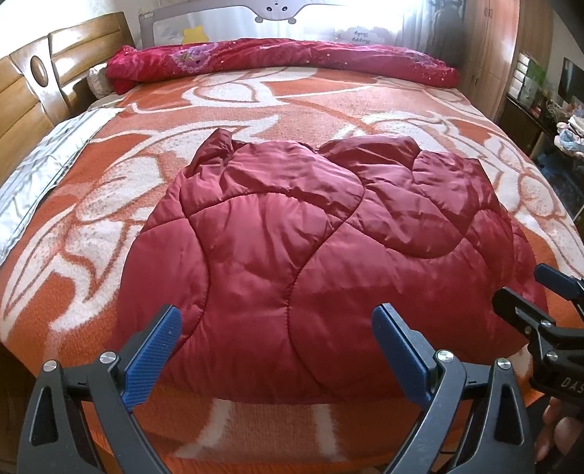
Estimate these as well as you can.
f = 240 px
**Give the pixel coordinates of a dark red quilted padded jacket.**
(319,251)

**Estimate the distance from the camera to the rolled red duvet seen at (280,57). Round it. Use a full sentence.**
The rolled red duvet seen at (280,57) sits about 82 centimeters away.

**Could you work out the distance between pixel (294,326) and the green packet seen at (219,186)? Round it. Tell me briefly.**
No green packet in view, so I can't say.

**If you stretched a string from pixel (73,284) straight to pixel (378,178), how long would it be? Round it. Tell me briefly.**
Close to 44 centimeters.

